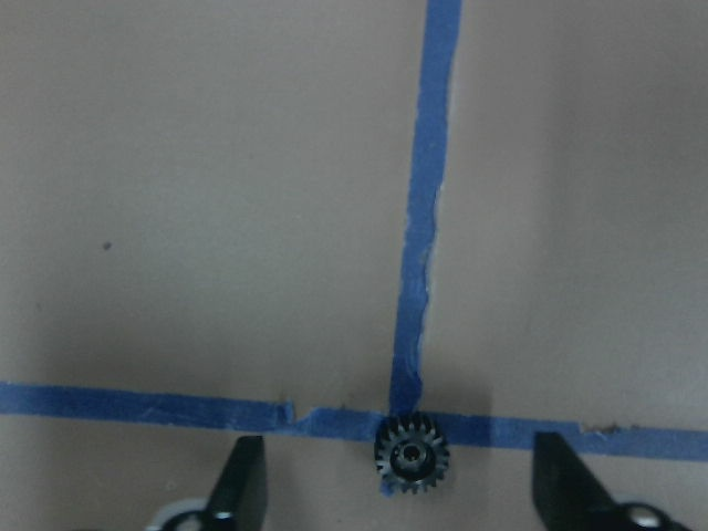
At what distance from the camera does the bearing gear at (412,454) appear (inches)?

6.0 in

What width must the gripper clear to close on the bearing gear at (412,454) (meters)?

0.021 m

